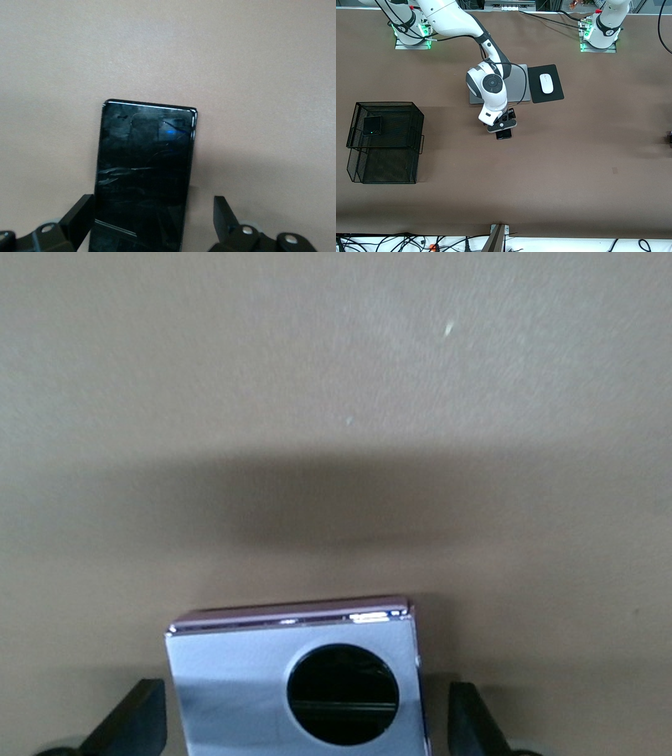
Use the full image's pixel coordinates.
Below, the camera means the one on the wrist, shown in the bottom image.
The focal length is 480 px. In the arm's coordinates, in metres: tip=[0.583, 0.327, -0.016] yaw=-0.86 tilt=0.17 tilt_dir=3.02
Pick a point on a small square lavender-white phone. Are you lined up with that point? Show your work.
Small square lavender-white phone: at (299, 705)
Spot straight below the gripper: (308, 692)
Gap right in the image ~ 0.003 m
Gap up in the image ~ 0.014 m (as if seen from straight overhead; perspective puts the point's pixel below the landing spot)
Image right, in the arm's axes = (cos(yaw), sin(yaw)) = (cos(-0.86), sin(-0.86)) = (0.652, -0.758)
Image up, in the arm's axes = (-sin(yaw), cos(yaw)) = (0.758, 0.652)
Move = gap right * image right + gap up * image up = 0.003 * (0.652, -0.758) + 0.014 * (0.758, 0.652) = (0.013, 0.007) m
New position = tip + move = (0.583, 0.327) + (0.013, 0.007) = (0.596, 0.334) m
Distance to move = sqrt(0.013**2 + 0.007**2) = 0.015 m
Lined up (within 0.02 m)? 0.015 < 0.02, so yes
